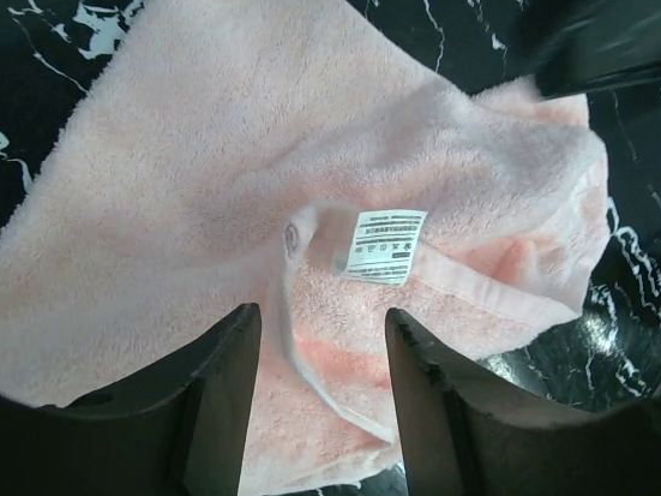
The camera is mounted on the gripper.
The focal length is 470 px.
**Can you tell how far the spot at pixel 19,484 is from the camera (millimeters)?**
40

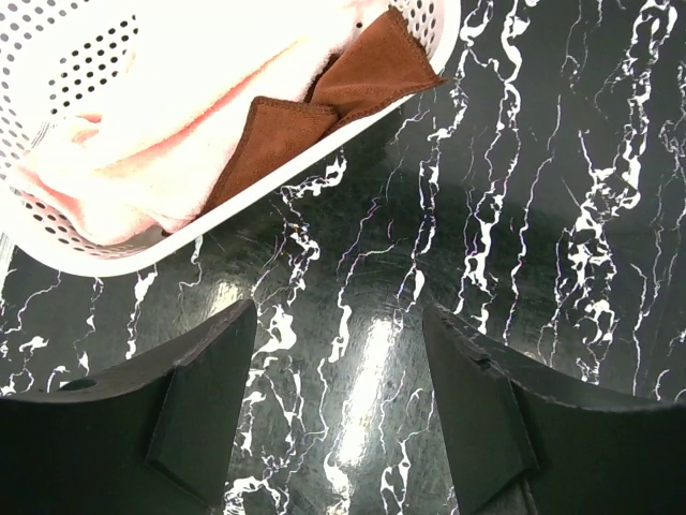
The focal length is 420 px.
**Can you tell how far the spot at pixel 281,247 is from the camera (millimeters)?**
370

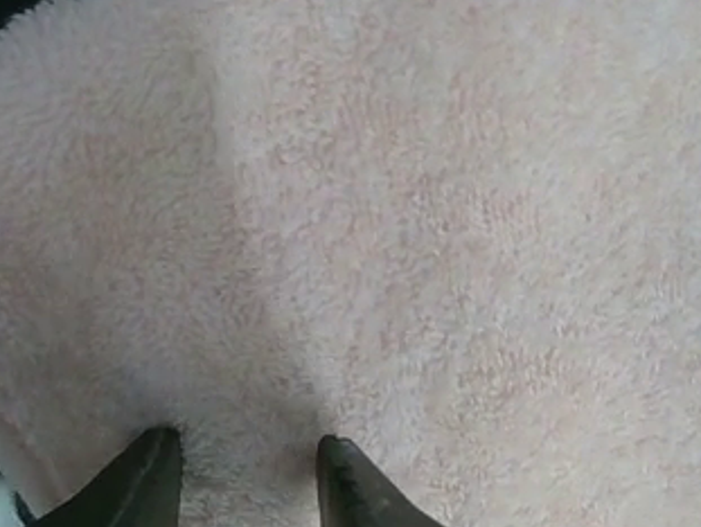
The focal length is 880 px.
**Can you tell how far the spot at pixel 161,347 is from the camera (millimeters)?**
143

